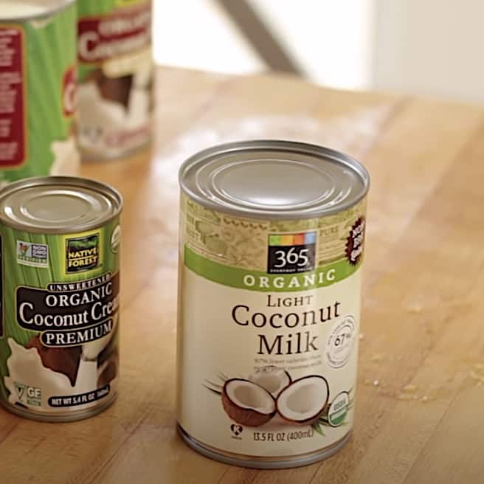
camera to the can rim located at (275,147) distance pls
Answer:
roughly 33.7 in
Please tell me how long the 365 organic light coconut milk can located at (270,300) is.
Answer:
roughly 4.9 in
Please, the length of the silver can lid located at (273,178)?
Answer:
roughly 2.9 in
What's the minimum gripper opening that fits around the 365 organic light coconut milk can located at (270,300)?
Answer:
roughly 2.7 in
I need the actual distance from the 365 organic light coconut milk can located at (270,300) to the silver can lid located at (273,178), not the on-screen one.
Answer:
roughly 2.1 in
